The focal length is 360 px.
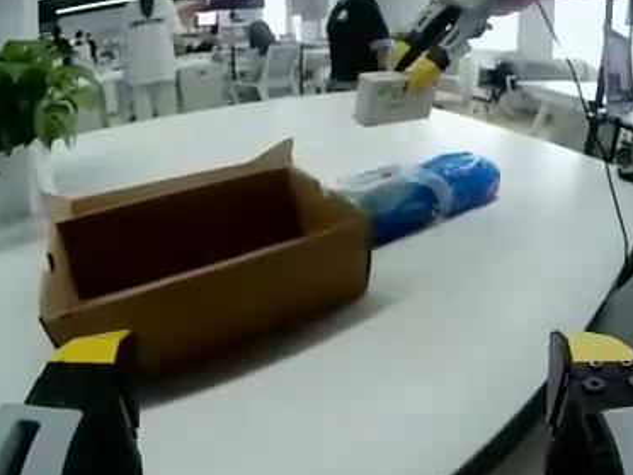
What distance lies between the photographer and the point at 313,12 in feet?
11.546

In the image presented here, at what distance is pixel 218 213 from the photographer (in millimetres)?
401

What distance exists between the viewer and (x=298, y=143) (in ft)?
2.563

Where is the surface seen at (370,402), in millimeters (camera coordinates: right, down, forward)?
(39, 129, 255)

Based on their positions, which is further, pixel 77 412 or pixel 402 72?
pixel 402 72

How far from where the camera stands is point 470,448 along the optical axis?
208 millimetres

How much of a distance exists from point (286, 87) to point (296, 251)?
321.5 centimetres

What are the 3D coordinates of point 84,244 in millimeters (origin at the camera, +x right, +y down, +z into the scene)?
(-247, 17, 326)

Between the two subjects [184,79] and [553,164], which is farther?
[184,79]

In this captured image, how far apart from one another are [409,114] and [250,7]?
11.276ft

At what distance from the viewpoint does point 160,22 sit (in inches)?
86.51

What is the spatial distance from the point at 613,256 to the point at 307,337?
419mm

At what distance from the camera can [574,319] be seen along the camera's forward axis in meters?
0.296

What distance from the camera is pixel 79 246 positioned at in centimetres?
32.3

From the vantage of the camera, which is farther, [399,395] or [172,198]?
[172,198]

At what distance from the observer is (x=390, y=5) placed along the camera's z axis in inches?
211.79

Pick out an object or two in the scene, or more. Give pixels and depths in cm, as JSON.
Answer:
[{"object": "open brown cardboard shoe box", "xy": [205, 254], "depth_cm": 40.7}, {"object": "blue-and-white soft tissue pack", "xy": [426, 193], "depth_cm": 45.8}]

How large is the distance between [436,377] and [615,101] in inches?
40.13
